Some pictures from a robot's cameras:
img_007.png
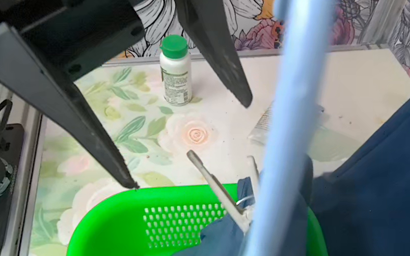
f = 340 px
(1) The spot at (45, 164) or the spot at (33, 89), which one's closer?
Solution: the spot at (33, 89)
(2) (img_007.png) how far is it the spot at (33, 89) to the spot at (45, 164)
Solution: 16.4 inches
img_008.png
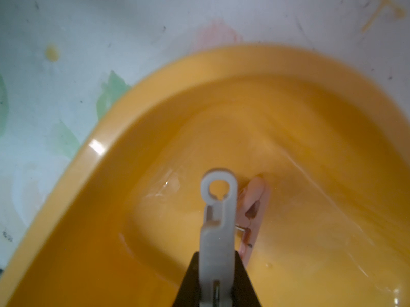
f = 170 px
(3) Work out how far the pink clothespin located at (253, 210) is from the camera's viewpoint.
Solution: 4.4 inches
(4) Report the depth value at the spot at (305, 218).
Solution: 4.6 inches
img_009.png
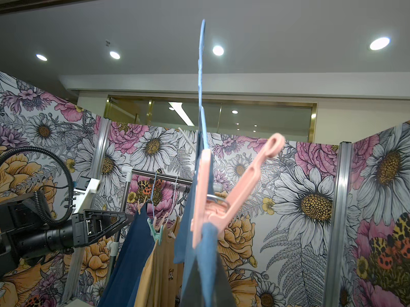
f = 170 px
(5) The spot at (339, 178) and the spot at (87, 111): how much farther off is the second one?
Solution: 9.5 inches
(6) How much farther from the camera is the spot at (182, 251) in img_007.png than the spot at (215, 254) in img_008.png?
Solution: 14.0 inches
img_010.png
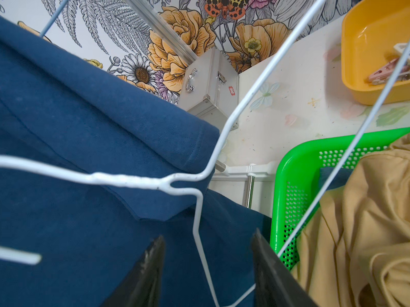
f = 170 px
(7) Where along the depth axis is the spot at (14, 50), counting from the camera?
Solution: 4.4 inches
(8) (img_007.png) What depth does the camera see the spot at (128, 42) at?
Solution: 8.7 inches
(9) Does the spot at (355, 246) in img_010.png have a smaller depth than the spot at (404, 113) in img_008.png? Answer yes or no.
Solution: no
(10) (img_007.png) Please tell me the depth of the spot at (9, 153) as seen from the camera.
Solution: 21.3 inches
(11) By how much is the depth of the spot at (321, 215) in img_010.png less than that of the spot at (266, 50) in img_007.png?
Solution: 20.2 inches
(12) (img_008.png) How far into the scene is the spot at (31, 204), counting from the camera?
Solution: 5.3 inches
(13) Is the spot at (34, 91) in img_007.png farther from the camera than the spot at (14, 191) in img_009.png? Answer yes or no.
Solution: no
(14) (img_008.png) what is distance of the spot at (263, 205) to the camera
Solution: 4.4 inches
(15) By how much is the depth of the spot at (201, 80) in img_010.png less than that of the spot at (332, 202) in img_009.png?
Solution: 4.6 inches
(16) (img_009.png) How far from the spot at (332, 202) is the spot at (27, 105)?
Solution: 49.2 inches
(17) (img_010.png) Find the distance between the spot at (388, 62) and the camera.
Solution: 13.5 inches
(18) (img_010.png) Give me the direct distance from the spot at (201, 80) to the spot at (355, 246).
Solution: 20.6 inches
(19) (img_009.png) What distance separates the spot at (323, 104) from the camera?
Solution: 75.4 inches
